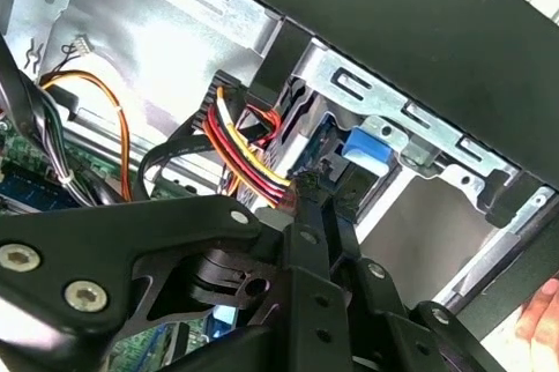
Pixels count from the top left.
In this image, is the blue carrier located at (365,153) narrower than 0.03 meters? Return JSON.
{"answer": true}

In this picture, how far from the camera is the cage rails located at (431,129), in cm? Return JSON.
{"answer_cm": 14.3}

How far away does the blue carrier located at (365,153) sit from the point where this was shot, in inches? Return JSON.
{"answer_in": 6.1}

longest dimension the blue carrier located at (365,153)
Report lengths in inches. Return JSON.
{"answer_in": 0.7}

